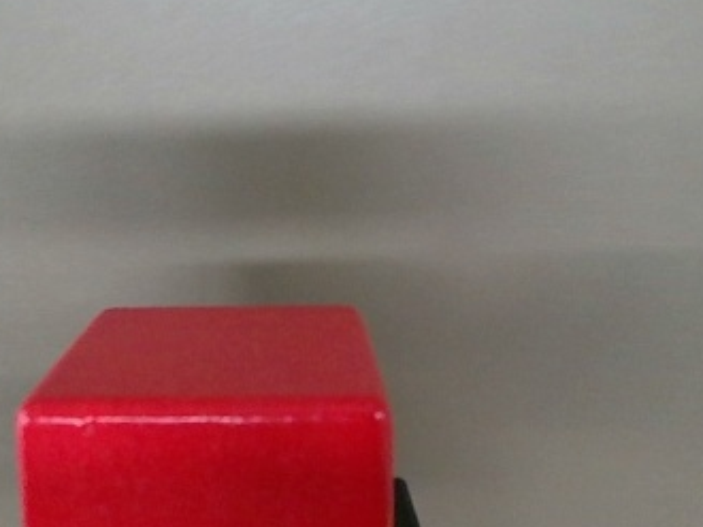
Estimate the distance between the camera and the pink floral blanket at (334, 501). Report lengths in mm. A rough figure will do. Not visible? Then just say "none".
none

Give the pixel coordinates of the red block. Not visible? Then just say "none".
(205, 478)

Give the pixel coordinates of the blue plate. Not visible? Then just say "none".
none

